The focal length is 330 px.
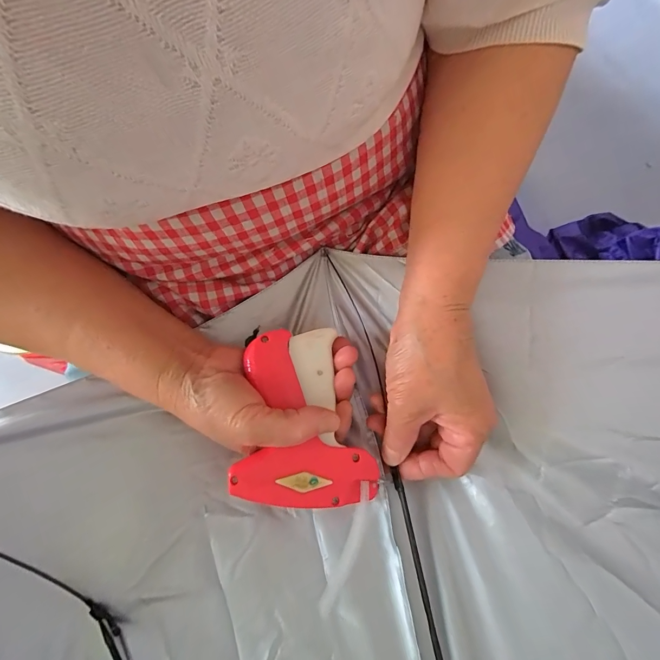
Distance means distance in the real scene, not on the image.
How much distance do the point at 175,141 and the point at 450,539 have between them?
0.934 feet

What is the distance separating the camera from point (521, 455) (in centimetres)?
23.2

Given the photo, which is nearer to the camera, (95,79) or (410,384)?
(95,79)

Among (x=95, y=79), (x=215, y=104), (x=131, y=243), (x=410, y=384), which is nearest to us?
(x=95, y=79)

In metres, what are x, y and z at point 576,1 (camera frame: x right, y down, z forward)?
(0.133, -0.177, 0.178)

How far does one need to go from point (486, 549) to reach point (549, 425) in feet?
0.31

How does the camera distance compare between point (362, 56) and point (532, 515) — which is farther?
point (532, 515)

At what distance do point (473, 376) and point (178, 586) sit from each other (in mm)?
242

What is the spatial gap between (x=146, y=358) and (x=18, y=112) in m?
0.14

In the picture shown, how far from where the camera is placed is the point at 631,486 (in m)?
0.21

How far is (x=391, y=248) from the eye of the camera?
0.28 meters

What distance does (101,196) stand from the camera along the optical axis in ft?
0.49

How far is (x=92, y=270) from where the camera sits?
237mm

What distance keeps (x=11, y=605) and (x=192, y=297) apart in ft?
0.73

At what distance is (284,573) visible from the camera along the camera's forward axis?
0.23 m

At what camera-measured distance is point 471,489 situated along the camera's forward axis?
24.0cm

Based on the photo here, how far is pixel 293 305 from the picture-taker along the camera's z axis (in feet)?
0.96

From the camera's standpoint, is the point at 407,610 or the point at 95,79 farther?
the point at 407,610

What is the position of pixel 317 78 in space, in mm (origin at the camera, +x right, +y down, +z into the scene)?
(-5, -110, 144)

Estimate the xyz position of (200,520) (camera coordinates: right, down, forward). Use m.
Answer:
(-0.095, 0.139, 0.241)

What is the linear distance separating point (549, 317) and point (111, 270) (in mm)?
323

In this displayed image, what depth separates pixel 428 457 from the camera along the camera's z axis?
23.0 centimetres

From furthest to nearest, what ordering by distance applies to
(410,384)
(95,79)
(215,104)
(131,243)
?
(131,243) > (410,384) > (215,104) > (95,79)
